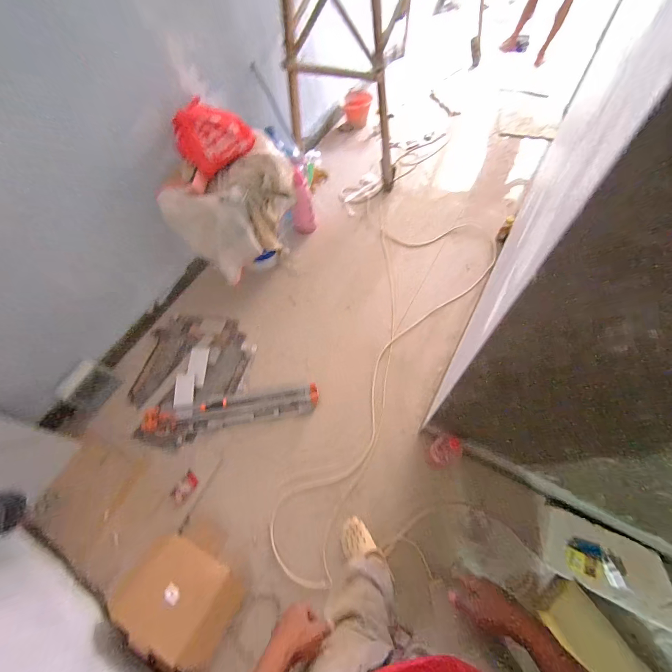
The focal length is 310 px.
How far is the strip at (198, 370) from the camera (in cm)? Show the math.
Edge pixels: (203, 347), (196, 387)
Actual span ≈ 20.5 cm
Span in the image = sqrt((203 - 196)^2 + (387 - 347)^2) = 41 px
Depth = focal length * actual span / span in the image = 310 * 20.5 / 41 = 155.0 cm
